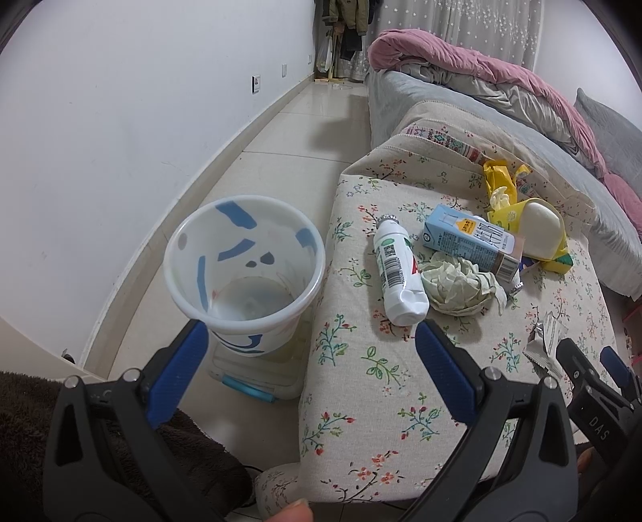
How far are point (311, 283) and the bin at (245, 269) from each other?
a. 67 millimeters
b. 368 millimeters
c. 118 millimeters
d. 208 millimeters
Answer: d.
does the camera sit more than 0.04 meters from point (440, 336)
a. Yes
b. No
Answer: a.
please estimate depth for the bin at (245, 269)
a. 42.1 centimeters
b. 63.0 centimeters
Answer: a.
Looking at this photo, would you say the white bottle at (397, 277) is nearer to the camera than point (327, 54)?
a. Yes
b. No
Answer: a.
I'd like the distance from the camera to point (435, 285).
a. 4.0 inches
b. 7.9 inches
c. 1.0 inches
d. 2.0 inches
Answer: b.
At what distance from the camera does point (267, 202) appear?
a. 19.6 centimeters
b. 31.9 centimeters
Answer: b.
